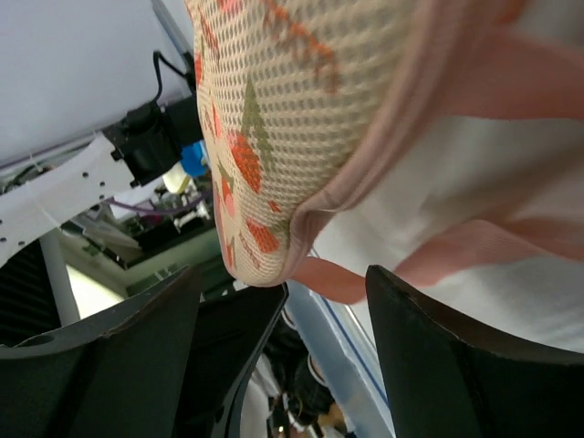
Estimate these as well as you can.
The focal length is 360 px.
Q: Which side of the fingers is the pink strap at (520, 78) on, and how far over?
A: Laterally, the pink strap at (520, 78) lies away from the gripper tips by 5.9 cm to the right.
